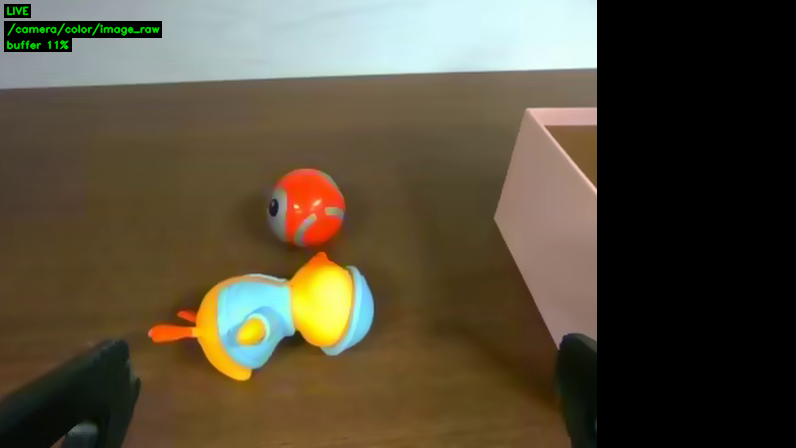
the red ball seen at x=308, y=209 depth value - 0.310 meters.
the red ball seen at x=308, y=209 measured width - 0.055 meters.
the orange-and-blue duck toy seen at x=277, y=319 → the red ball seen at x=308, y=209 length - 0.092 meters.
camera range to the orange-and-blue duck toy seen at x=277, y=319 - 0.240 meters.
